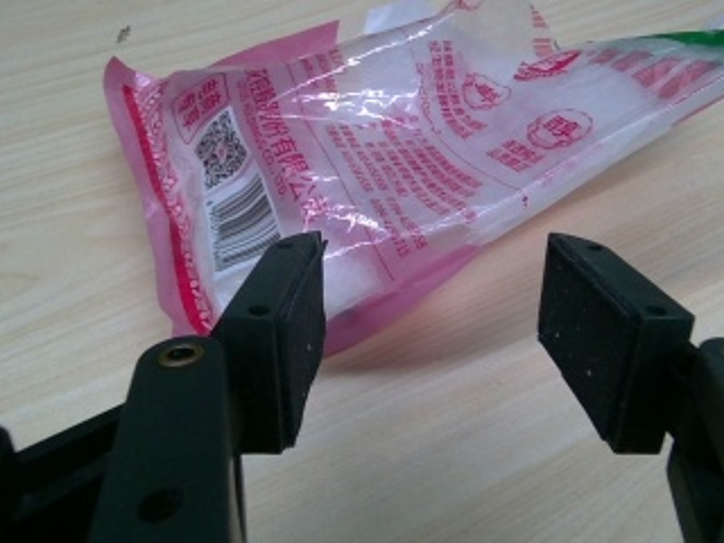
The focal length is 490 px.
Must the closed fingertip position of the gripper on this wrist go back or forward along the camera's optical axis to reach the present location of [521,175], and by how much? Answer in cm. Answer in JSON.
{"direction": "forward", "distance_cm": 3.4}

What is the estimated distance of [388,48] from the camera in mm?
177

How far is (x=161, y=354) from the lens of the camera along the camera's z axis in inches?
3.00

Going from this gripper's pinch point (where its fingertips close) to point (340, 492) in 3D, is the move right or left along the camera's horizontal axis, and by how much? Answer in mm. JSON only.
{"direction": "left", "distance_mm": 25}

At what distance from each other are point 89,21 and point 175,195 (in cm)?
17.2

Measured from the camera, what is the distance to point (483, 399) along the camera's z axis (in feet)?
0.490

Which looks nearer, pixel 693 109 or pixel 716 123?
pixel 693 109

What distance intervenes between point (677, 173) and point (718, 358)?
0.527ft

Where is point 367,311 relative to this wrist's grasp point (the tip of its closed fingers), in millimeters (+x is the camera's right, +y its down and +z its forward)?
(-17, 10, 36)

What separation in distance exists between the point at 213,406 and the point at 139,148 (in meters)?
0.157

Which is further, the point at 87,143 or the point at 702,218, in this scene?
the point at 87,143

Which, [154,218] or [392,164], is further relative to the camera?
[154,218]

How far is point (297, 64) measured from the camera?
17.4cm

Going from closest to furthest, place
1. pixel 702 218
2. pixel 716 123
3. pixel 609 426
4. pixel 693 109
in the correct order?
pixel 609 426 → pixel 693 109 → pixel 702 218 → pixel 716 123

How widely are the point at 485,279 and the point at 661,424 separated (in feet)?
0.326

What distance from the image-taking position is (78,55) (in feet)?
0.856

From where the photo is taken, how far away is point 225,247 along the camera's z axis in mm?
154

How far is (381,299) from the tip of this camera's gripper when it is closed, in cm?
3.7

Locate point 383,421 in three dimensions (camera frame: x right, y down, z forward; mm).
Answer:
(7, 45, 148)

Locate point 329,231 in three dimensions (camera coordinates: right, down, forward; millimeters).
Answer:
(-9, -12, 144)

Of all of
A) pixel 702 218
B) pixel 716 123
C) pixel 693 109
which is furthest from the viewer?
pixel 716 123

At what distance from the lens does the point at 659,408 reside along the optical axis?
0.074 metres

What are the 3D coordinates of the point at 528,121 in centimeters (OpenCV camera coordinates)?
(5.6, -5.1, 16.1)

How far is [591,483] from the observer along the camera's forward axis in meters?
0.134

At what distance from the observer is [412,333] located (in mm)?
163

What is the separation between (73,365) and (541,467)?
150 mm

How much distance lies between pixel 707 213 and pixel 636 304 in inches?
5.63
